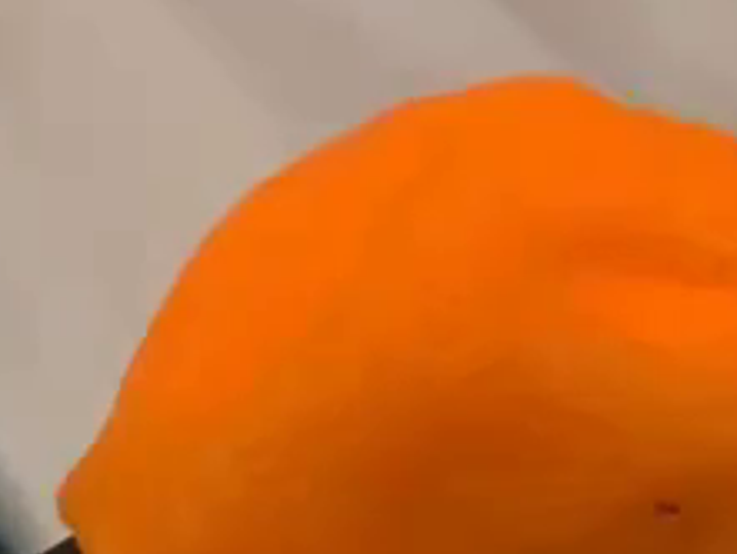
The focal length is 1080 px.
What is the Euclidean distance between the surface at (211,375) and the surface at (641,25)? Round it.
=> 14 cm
What is the Euclidean distance between the surface at (68,312) and the surface at (285,535)? Round it.
=> 17 cm
What is the Euclidean distance between the surface at (451,18) and the surface at (211,25)? Round it.
=> 5 cm
Which is the far one, the surface at (211,375) or the surface at (641,25)?
=> the surface at (641,25)
Depth to the surface at (285,535), please. Round it.
=> 7 cm
